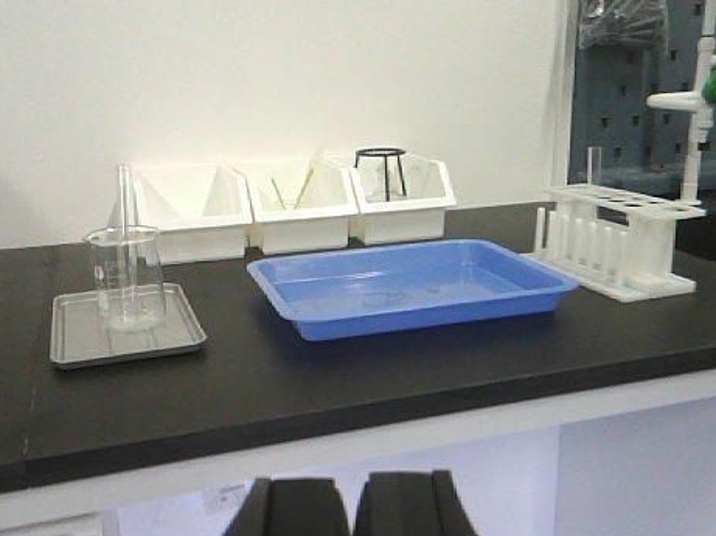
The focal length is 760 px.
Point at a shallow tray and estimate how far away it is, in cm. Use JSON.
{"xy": [432, 283], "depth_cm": 96.5}
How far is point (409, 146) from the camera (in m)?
1.367
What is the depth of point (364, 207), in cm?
113.3
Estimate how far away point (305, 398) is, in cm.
64.7
